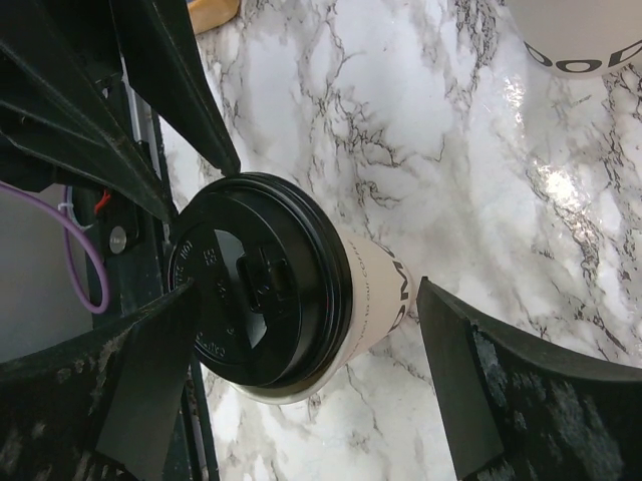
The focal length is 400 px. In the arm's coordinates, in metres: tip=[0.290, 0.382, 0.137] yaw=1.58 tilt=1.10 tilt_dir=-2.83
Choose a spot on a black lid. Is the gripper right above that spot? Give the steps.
Black lid: pixel (262, 253)
Where the gripper would land: (307, 294)
Gap right in the image ~ -0.009 m
Gap up in the image ~ 0.015 m
Image right, in the arm's axes = (cos(yaw), sin(yaw)) = (cos(1.58), sin(1.58)) = (-0.009, 1.000)
Image up, in the arm's axes = (-sin(yaw), cos(yaw)) = (-1.000, -0.009)
Move = gap right * image right + gap up * image up = -0.009 * (-0.009, 1.000) + 0.015 * (-1.000, -0.009) = (-0.015, -0.009) m
Target = tip + move = (0.290, 0.382) + (-0.015, -0.009) = (0.275, 0.373) m
Length of the move = sqrt((-0.015)**2 + (-0.009)**2) = 0.017 m
Lined up (within 0.02 m)? 0.017 < 0.02, so yes
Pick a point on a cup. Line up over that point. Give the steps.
Cup: pixel (580, 39)
Where the gripper would land: (307, 294)
Gap right in the image ~ 0.100 m
Gap up in the image ~ 0.110 m
Image right, in the arm's axes = (cos(yaw), sin(yaw)) = (cos(1.58), sin(1.58)) = (-0.009, 1.000)
Image up, in the arm's axes = (-sin(yaw), cos(yaw)) = (-1.000, -0.009)
Move = gap right * image right + gap up * image up = 0.100 * (-0.009, 1.000) + 0.110 * (-1.000, -0.009) = (-0.111, 0.099) m
Target = tip + move = (0.290, 0.382) + (-0.111, 0.099) = (0.179, 0.481) m
Length of the move = sqrt((-0.111)**2 + 0.099**2) = 0.149 m
Lined up before moving (within 0.02 m)? 0.149 >= 0.02, so no
